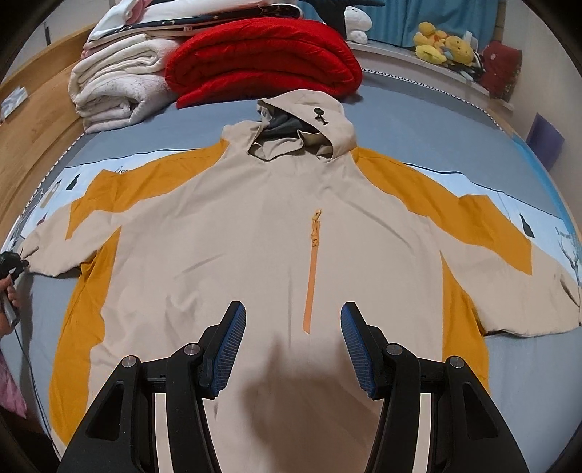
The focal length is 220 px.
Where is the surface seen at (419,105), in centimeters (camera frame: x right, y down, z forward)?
(44.2, -48.6, 56.7)

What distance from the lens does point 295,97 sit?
1.522ft

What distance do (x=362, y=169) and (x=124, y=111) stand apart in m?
0.789

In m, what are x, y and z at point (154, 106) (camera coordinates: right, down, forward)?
(-0.446, -0.460, 0.526)

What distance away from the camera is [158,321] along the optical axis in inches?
8.39

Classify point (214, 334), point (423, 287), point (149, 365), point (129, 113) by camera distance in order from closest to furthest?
point (149, 365) < point (214, 334) < point (423, 287) < point (129, 113)

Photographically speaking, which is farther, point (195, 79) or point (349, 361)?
point (195, 79)

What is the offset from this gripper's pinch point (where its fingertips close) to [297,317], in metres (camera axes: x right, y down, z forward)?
(0.005, 0.037, 0.096)

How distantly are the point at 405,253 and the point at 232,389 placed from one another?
253mm

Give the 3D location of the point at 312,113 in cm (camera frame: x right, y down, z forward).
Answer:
(3.9, -23.9, 35.3)

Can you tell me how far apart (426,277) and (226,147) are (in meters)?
0.359

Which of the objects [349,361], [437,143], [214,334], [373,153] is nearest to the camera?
[214,334]

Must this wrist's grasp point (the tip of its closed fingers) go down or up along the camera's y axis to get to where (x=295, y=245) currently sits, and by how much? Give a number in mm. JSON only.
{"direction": "up", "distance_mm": 38}

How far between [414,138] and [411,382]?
1.800 feet

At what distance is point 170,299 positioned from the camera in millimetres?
228

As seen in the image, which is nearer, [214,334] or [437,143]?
[214,334]

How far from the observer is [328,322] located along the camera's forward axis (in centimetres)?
22.2

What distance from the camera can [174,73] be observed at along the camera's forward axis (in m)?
0.438

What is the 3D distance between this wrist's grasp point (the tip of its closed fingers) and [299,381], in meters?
0.110

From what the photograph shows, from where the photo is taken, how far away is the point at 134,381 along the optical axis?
0.052m

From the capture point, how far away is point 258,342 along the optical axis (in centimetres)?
21.0

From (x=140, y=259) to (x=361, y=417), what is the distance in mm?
320

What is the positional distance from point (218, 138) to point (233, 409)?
483mm

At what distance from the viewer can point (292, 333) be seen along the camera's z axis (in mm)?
216

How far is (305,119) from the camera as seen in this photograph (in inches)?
13.99

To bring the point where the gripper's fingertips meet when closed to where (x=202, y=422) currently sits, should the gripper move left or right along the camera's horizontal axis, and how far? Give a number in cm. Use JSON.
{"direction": "left", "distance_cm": 2.5}

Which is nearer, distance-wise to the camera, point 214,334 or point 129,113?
point 214,334
